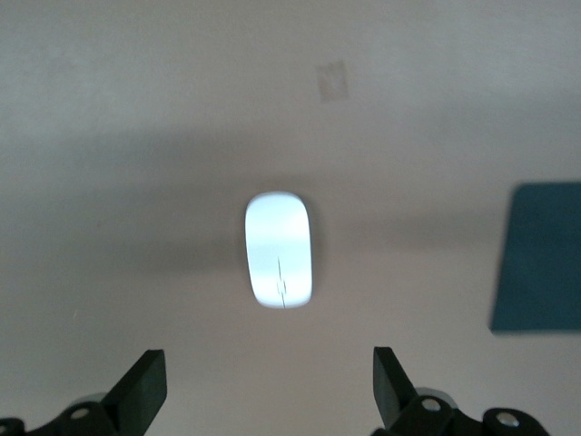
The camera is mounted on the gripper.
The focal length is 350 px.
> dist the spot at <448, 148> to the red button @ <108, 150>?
This photo doesn't show any red button.
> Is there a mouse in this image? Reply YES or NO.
YES
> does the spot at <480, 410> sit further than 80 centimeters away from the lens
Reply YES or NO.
NO
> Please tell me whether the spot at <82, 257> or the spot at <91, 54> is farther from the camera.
the spot at <82, 257>
